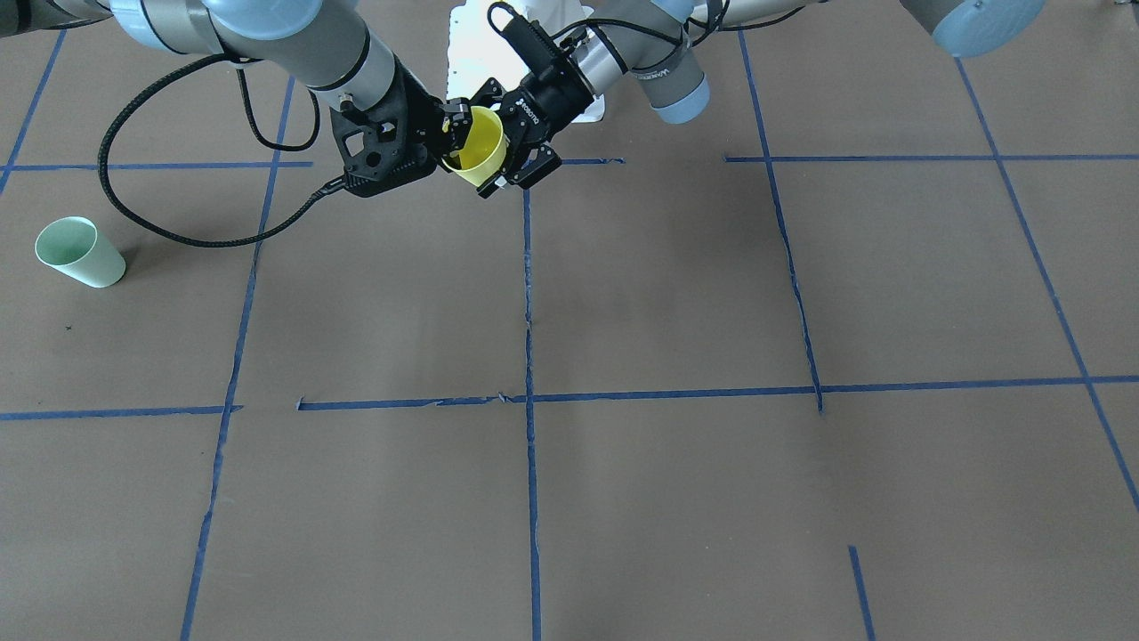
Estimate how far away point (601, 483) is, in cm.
79.0
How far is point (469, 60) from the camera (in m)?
1.05
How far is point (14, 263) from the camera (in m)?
0.88
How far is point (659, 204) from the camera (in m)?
0.97
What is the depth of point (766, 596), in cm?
75.0
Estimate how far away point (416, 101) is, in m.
0.58
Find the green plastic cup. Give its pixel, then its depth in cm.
(74, 244), 85.0 cm
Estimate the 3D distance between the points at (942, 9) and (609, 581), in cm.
81.1
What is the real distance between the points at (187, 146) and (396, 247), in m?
0.39
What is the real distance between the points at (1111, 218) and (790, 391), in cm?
66.0
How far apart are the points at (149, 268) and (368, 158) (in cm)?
55.0
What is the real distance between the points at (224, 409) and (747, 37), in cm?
106.1
